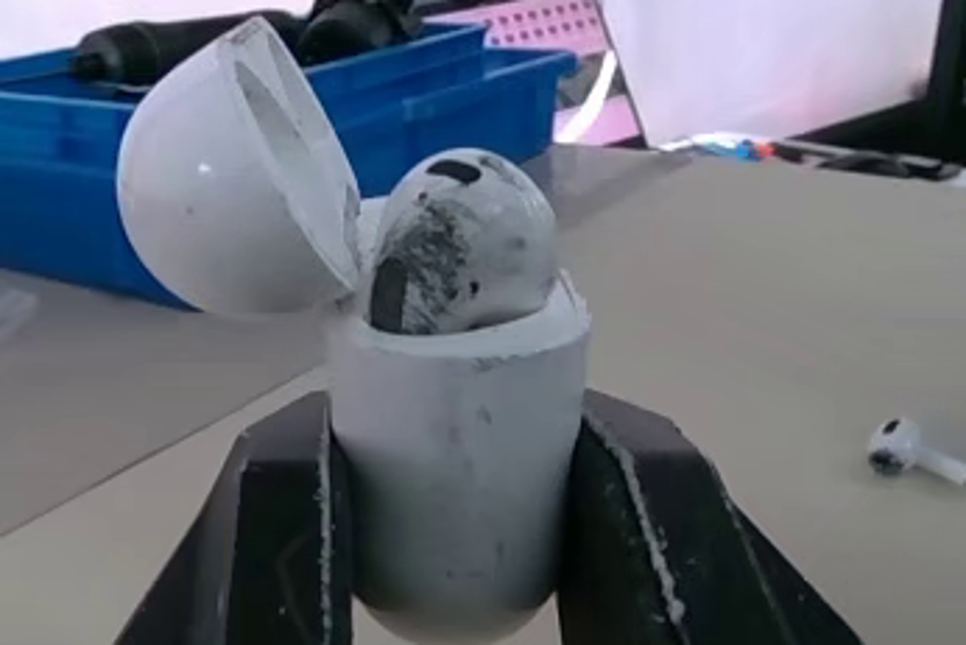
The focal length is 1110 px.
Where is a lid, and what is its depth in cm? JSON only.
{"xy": [235, 188], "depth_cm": 7.3}
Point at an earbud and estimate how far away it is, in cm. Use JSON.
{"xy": [894, 453], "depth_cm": 30.4}
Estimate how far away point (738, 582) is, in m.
0.067
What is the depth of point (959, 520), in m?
0.282
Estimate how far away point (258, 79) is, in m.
0.078
